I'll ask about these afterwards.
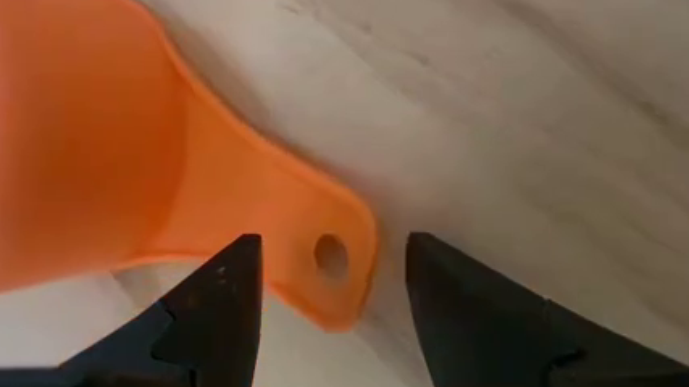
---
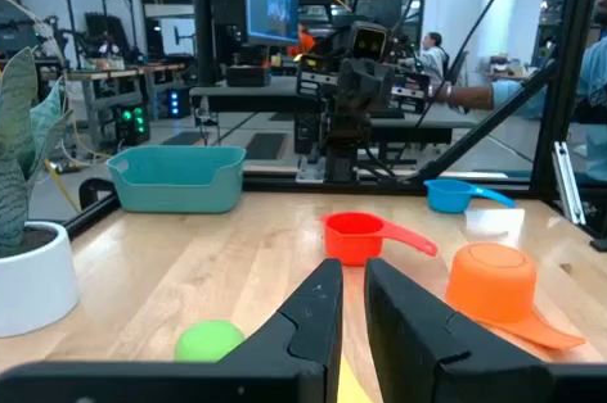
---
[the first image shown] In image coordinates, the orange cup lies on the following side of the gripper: left.
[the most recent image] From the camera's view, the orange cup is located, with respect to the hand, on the right.
